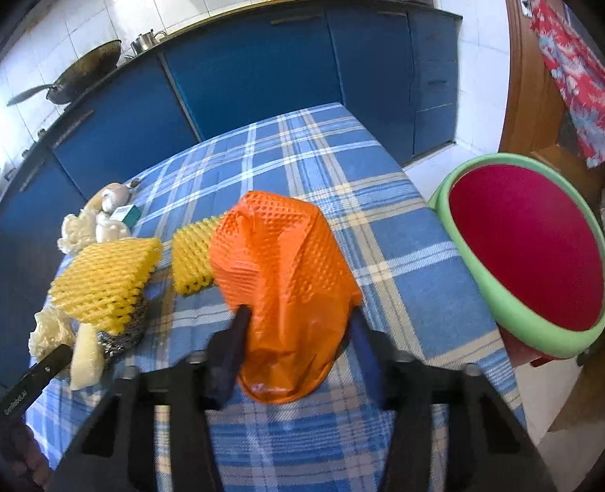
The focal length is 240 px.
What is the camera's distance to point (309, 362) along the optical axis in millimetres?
105

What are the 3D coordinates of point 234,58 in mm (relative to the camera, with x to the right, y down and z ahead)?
(-173, -481, 457)

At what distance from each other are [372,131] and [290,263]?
0.890 meters

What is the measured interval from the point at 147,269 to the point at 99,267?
3.9 centimetres

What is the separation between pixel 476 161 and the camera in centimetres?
21.9

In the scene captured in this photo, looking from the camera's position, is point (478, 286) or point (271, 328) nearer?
point (271, 328)

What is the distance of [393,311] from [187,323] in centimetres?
13.5

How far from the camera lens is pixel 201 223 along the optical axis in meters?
0.182

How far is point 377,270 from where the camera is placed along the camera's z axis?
0.470ft

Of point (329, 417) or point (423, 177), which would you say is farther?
point (423, 177)

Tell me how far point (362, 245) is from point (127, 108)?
0.632m

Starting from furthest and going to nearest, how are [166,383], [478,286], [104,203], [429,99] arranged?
[429,99], [104,203], [478,286], [166,383]

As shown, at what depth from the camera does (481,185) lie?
0.235 m

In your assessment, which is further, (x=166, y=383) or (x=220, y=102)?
(x=220, y=102)

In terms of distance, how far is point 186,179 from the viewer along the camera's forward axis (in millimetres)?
284

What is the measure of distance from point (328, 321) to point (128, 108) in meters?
0.653

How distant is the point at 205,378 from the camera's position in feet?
0.221

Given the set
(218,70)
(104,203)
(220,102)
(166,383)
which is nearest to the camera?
(166,383)

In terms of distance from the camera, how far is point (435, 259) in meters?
0.137

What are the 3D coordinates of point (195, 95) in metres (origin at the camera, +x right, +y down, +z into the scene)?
(-0.271, -0.384, 0.478)

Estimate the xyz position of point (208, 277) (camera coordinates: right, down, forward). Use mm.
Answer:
(-65, 22, 156)

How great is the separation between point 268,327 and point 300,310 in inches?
0.61

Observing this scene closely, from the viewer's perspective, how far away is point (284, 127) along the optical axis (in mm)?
317
